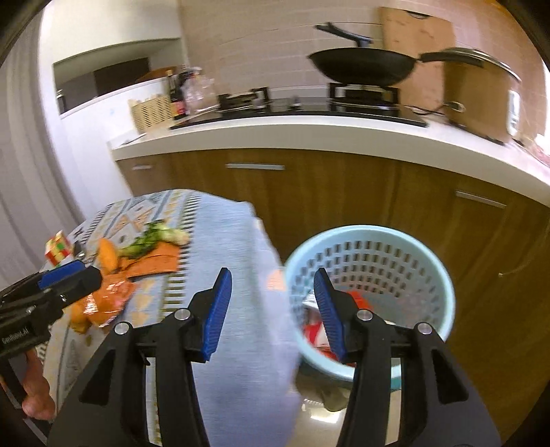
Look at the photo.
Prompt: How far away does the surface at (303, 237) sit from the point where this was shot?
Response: 524 mm

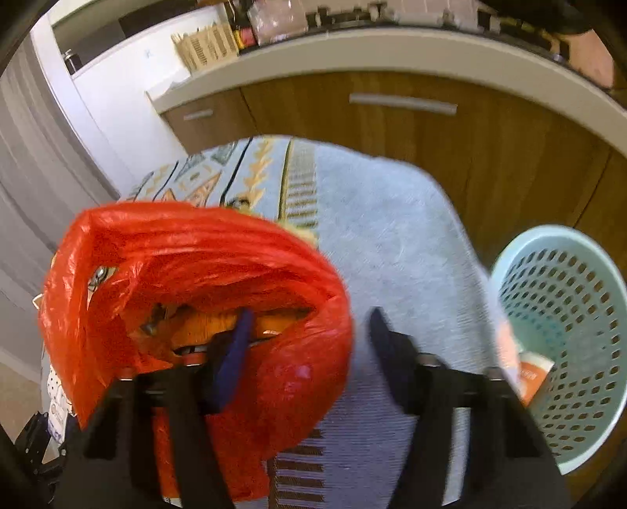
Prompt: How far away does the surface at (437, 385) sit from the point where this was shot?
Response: 61 mm

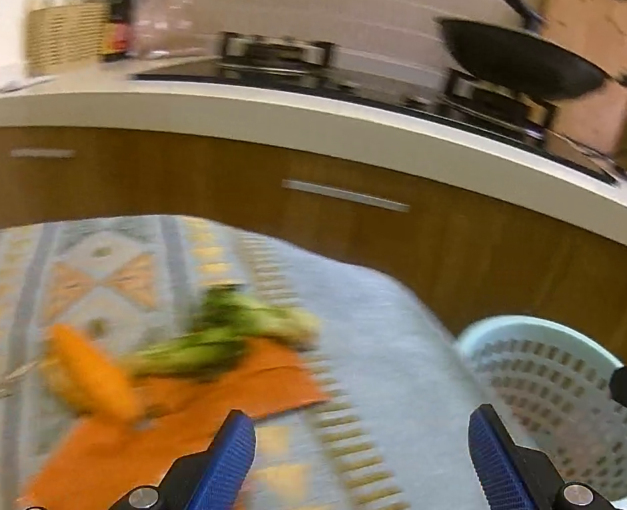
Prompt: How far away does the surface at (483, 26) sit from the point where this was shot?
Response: 478 mm

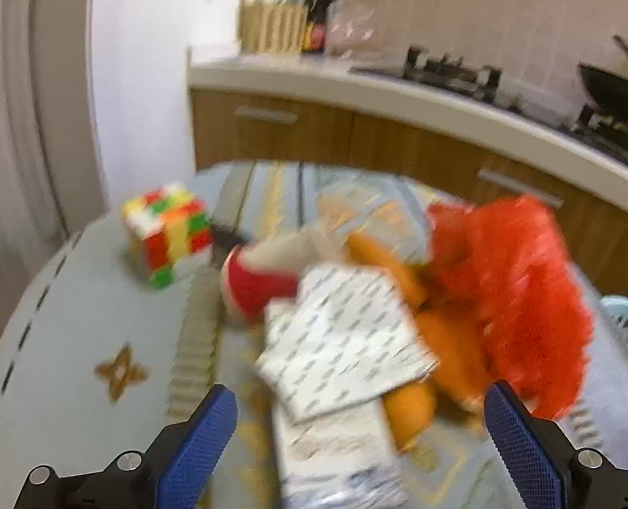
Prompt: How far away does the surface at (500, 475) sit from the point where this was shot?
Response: 158 mm

